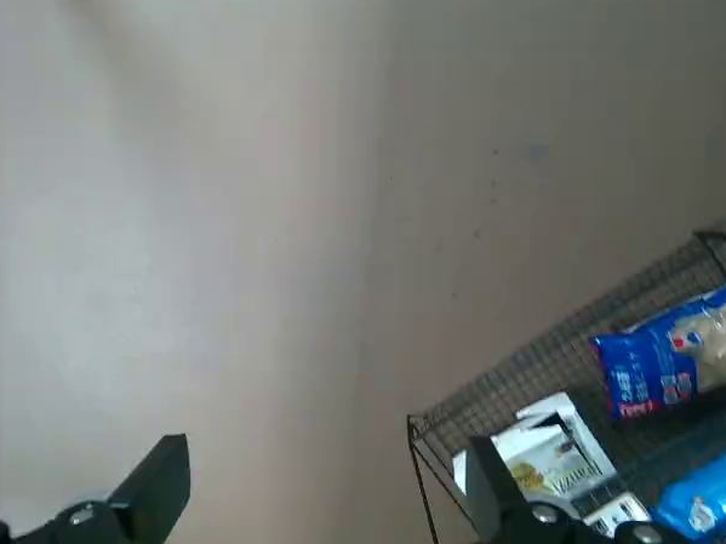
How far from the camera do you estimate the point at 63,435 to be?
62.6 centimetres

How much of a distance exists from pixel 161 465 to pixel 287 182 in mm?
473

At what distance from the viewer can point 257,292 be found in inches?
22.85

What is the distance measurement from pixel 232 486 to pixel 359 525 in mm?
174

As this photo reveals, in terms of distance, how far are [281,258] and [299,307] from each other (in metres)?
0.06

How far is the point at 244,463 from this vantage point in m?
0.61

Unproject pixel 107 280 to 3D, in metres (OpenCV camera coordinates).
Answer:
(-0.329, 0.011, 0.597)

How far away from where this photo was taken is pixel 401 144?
54.6 centimetres

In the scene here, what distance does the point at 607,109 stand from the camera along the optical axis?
52.1cm

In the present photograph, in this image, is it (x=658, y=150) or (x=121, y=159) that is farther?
(x=121, y=159)

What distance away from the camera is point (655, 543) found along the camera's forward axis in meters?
0.09

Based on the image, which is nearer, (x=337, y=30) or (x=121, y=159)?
(x=337, y=30)

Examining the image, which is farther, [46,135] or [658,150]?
[46,135]

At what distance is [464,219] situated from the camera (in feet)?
1.80

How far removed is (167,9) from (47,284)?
379 millimetres

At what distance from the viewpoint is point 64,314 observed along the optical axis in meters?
0.61

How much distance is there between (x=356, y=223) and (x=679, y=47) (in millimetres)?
397

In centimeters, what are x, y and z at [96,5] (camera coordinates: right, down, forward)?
(-32.2, -32.2, 56.0)

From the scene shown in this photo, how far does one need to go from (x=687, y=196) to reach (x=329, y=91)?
0.42m

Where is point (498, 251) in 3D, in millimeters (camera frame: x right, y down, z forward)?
(158, -24, 549)

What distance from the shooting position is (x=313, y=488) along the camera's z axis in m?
0.60
